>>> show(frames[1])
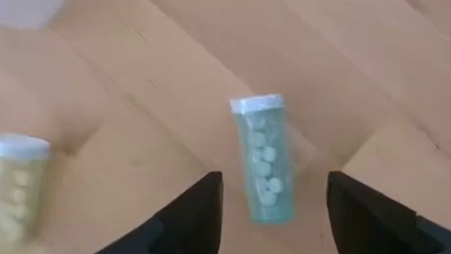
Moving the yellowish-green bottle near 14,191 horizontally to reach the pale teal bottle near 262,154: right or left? right
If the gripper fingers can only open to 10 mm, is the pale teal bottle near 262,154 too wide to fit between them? yep
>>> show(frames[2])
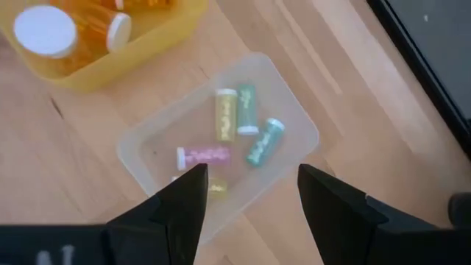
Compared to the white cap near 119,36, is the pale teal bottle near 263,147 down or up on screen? down
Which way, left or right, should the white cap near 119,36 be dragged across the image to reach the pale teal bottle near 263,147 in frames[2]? right
